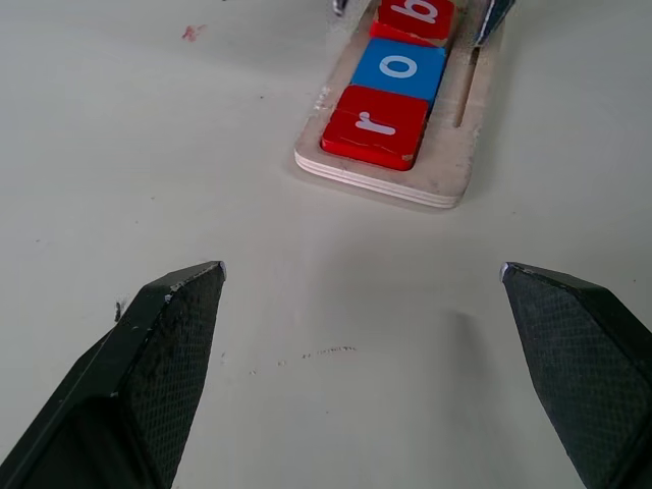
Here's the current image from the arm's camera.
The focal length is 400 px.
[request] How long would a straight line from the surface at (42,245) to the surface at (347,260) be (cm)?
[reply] ~9.7 centimeters.
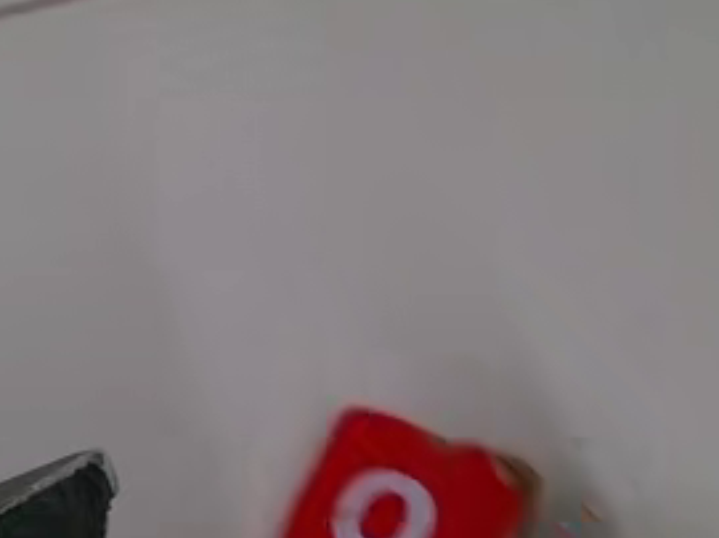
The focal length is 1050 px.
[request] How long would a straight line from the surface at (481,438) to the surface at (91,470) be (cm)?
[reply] ~8.4 centimeters.
